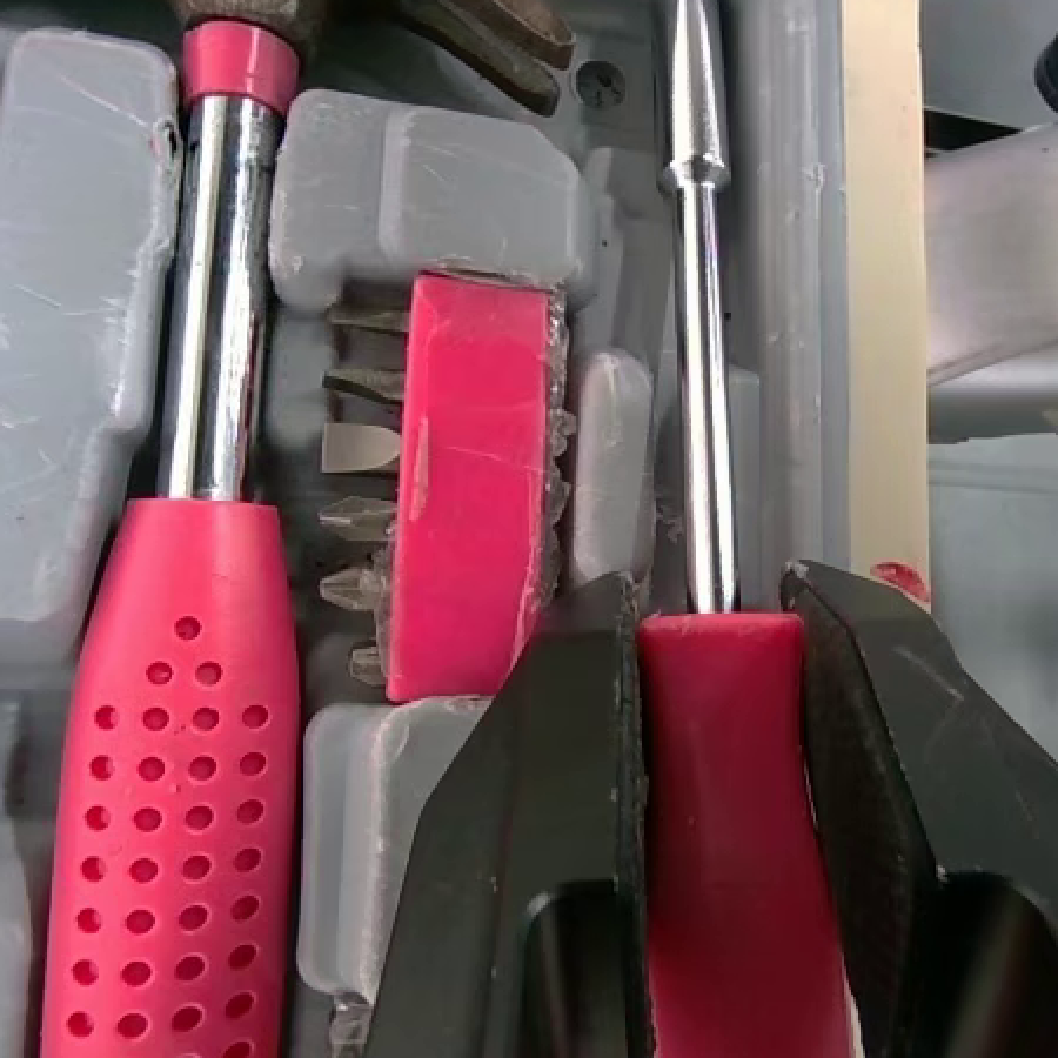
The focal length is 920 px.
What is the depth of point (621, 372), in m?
0.11
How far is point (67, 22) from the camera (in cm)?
10.6
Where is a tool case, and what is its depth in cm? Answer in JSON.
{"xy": [407, 172], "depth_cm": 10.5}
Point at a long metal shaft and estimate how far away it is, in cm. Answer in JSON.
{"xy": [219, 306], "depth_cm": 9.9}
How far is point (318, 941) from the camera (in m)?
0.10
